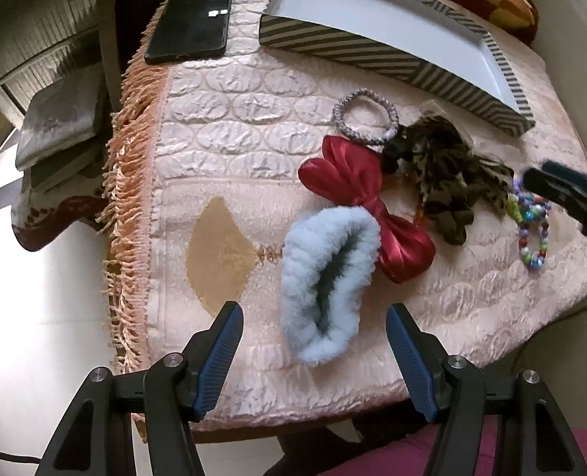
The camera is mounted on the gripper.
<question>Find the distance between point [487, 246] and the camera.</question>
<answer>190 mm.</answer>
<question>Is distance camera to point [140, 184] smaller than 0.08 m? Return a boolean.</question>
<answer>False</answer>
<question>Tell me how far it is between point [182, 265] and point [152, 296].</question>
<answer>26 mm.</answer>
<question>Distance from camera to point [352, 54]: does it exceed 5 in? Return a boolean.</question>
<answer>True</answer>
